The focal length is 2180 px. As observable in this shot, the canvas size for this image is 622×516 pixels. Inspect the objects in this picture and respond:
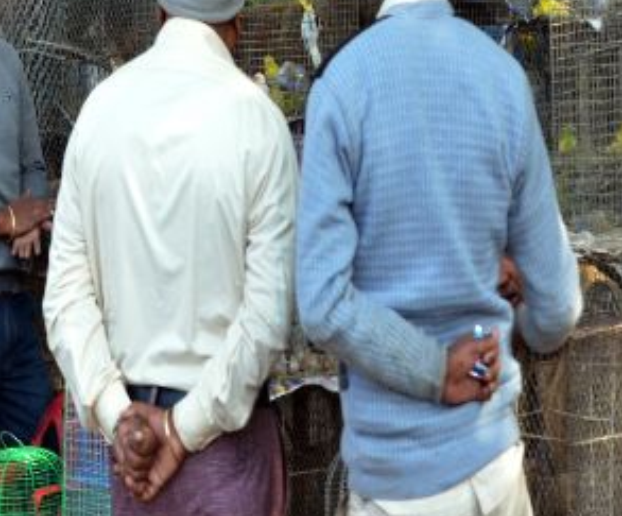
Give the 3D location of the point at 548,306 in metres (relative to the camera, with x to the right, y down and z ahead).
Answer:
(0.41, 0.08, 3.76)

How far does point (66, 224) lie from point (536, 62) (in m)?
2.43

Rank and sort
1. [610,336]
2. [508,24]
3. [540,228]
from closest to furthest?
[540,228]
[610,336]
[508,24]

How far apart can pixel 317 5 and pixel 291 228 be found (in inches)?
102

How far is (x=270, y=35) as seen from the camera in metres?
6.59

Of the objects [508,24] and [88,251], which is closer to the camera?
[88,251]

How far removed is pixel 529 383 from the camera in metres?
4.95

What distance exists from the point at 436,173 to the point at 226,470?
30.2 inches

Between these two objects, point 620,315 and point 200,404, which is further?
point 620,315

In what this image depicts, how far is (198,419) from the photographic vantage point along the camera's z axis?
396 cm

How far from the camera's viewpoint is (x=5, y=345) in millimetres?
6250

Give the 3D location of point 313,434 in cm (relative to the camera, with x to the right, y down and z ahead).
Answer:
(1, 44, 545)

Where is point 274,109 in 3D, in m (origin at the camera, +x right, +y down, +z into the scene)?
(-0.07, -0.28, 4.11)

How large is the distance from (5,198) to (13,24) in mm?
975

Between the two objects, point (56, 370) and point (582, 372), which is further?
point (56, 370)

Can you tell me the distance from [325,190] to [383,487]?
0.51 metres

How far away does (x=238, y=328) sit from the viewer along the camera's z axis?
13.0ft

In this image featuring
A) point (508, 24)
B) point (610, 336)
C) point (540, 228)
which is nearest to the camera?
point (540, 228)

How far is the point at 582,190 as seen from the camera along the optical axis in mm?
5359

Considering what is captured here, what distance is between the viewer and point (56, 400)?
20.9 feet

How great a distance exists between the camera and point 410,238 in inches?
143

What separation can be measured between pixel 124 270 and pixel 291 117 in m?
2.46

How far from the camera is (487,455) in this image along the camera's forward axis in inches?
145
